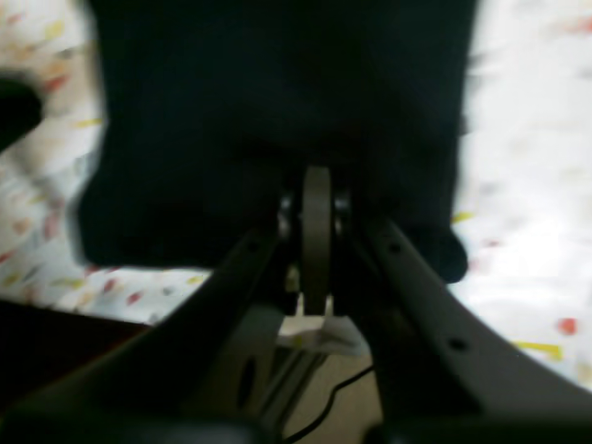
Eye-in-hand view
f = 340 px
point (396, 87) observed depth: 15.7 centimeters
closest between point (2, 24) and point (450, 115): point (450, 115)
real distance point (396, 87) to point (549, 279): 11.5 centimeters
point (549, 279) z-depth: 14.9 centimeters
camera-to-point (589, 84) distance: 12.8 centimeters
